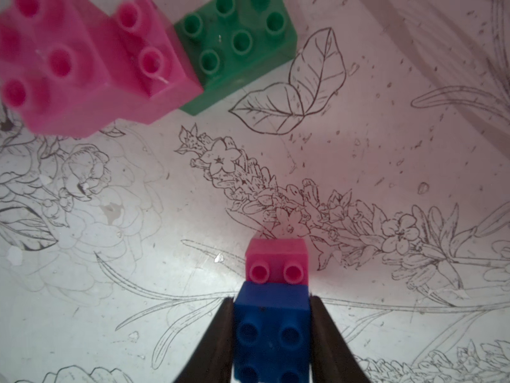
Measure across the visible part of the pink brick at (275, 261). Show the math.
Actual span ≈ 3.0 cm
Edge pixels: (245, 261), (308, 261)
Apparent span = 308 - 245 = 63 px
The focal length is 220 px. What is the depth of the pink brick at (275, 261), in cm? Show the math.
Depth = focal length · actual span / apparent span = 220 · 3.0 / 63 = 10.5 cm
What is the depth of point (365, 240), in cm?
12.3
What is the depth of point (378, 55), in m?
0.112
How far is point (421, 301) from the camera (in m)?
0.125
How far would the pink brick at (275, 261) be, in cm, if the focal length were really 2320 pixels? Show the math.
Depth = focal length · actual span / apparent span = 2320 · 3.0 / 63 = 110.5 cm
